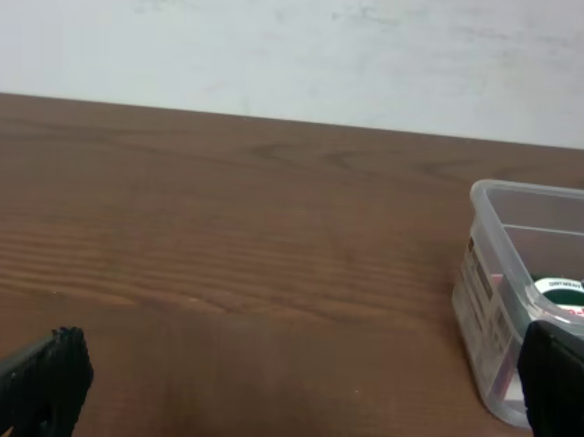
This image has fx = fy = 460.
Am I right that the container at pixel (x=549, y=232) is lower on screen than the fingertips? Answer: No.
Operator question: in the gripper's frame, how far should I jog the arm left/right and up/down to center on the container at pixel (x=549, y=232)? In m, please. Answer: Right by 0.185 m and down by 0.102 m.
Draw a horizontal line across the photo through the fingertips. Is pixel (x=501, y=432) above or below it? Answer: Below.
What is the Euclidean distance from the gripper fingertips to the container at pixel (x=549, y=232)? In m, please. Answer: Roughly 0.298 m.
